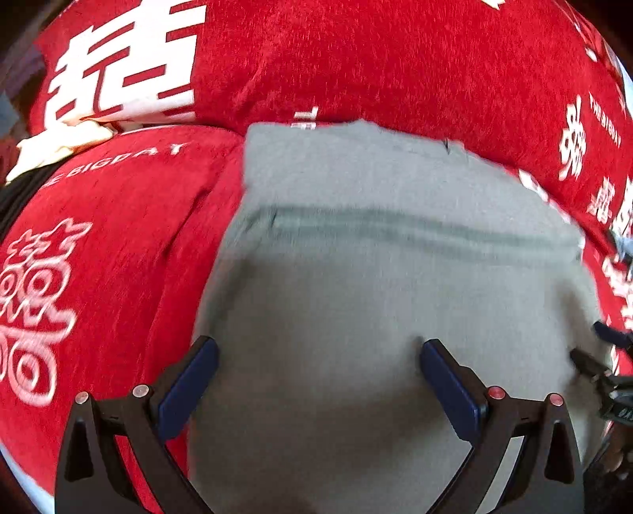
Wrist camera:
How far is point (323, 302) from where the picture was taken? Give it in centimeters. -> 12.3 cm
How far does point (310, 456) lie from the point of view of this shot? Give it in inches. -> 3.3 in
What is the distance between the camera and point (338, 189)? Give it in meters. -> 0.153 m
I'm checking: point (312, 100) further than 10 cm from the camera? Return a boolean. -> True
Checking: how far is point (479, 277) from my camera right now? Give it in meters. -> 0.140 m
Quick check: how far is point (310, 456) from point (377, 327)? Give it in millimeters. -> 70 mm
